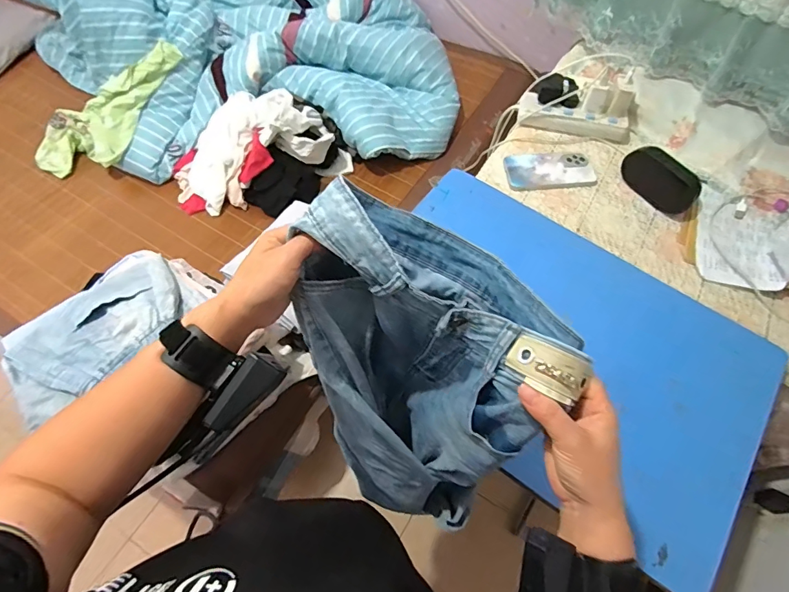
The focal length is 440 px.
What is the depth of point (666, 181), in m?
0.76
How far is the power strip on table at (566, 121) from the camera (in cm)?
85.5
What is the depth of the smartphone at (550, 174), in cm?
82.1
